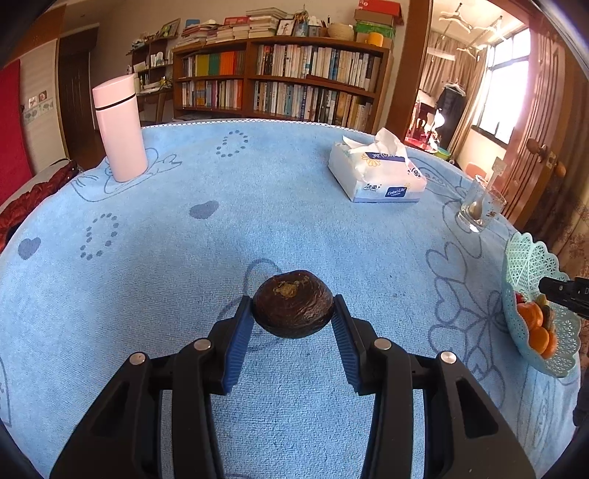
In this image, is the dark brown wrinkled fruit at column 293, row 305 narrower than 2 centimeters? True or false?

false

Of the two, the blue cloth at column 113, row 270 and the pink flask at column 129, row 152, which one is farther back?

the pink flask

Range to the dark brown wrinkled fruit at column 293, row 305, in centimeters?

10.8 centimeters

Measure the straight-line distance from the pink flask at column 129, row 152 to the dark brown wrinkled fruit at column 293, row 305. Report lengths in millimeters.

319 millimeters

